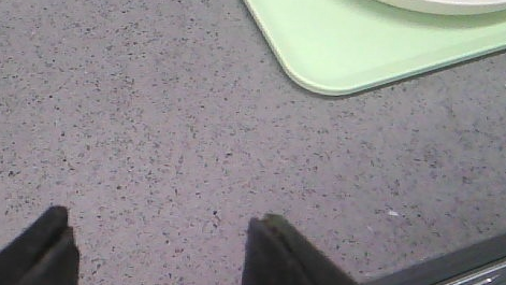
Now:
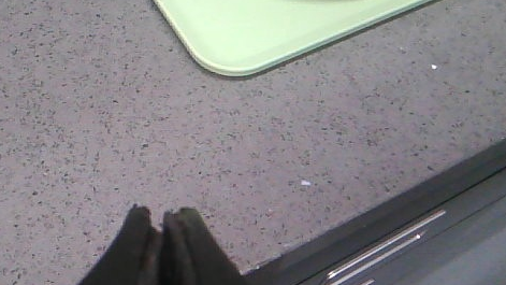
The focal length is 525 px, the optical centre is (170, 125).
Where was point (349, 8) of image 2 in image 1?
[453, 36]
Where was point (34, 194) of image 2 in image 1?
[118, 188]
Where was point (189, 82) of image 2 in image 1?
[278, 95]
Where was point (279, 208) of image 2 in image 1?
[363, 235]
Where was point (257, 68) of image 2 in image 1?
[350, 89]
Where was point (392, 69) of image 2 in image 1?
[495, 105]
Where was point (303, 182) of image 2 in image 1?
[390, 212]
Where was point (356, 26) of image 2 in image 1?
[460, 56]
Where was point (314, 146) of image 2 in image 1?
[404, 176]
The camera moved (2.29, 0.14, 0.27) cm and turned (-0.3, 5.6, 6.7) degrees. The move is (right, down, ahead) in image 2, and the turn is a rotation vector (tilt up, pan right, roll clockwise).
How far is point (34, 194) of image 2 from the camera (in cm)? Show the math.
Match in image 1: (118, 188)
Lens distortion: small
With the camera's turn undone = (118, 188) rotated by (0.3, -5.6, -6.7) degrees = (73, 195)
Parallax in x = 73 - 34 = 39 px
Pixels from centre = 73 - 170 = -97 px
Depth = (focal length * move right - pixels from centre * move ahead) / parallax = (525 * 2.29 - (-97) * 0.27) / 39 = (1202.25 - (-26.19)) / 39 = 1228.44 / 39 = 31.5 cm
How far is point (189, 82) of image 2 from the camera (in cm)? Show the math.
Match in image 1: (278, 95)
Lens distortion: small
With the camera's turn undone = (278, 95) rotated by (0.3, -5.6, -6.7) degrees = (221, 83)
Parallax in x = 221 - 189 = 32 px
Pixels from centre = 221 - 170 = 51 px
Depth = (focal length * move right - pixels from centre * move ahead) / parallax = (525 * 2.29 - 51 * 0.27) / 32 = (1202.25 - 13.77) / 32 = 1188.48 / 32 = 37.1 cm
